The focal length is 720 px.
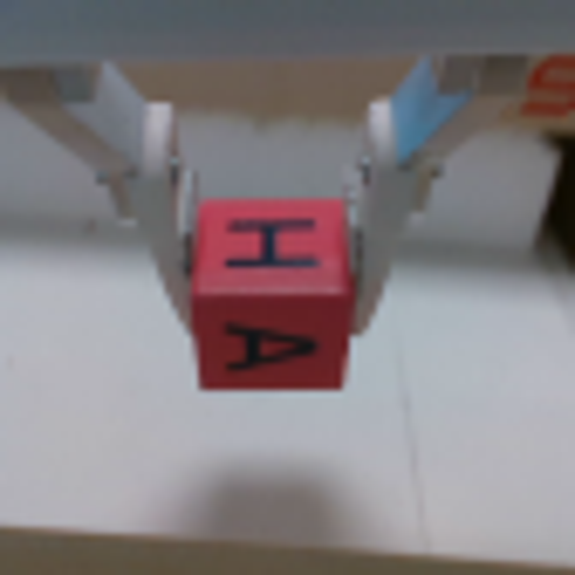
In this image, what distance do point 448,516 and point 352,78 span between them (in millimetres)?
180

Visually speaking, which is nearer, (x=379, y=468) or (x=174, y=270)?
(x=174, y=270)

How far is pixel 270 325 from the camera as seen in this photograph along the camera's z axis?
0.597ft

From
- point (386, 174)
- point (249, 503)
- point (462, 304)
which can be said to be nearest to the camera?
point (386, 174)

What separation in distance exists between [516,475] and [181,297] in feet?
0.42

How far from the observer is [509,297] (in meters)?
0.33

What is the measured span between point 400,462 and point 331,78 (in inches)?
6.34

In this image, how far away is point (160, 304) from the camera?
1.009 ft

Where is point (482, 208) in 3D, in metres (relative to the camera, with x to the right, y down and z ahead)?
(0.092, -0.039, 0.355)

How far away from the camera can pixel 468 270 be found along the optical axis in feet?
1.14

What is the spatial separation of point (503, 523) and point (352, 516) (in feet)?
0.15

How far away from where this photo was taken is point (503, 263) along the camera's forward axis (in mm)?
357

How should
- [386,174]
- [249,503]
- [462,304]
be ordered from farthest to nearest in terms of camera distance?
[462,304] > [249,503] > [386,174]

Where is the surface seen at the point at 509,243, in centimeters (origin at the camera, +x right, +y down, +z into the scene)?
(10.9, -2.3, 36.6)

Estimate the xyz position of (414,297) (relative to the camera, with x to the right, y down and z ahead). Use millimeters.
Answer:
(54, 4, 325)

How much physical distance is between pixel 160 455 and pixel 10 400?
60mm

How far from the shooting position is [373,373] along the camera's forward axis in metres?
0.28

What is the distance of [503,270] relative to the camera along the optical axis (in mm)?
351

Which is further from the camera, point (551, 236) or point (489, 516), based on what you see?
point (551, 236)

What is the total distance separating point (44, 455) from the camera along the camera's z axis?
0.769 ft

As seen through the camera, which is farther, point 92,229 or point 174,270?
point 92,229

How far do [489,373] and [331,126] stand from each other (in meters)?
0.13

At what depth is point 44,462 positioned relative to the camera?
232 mm
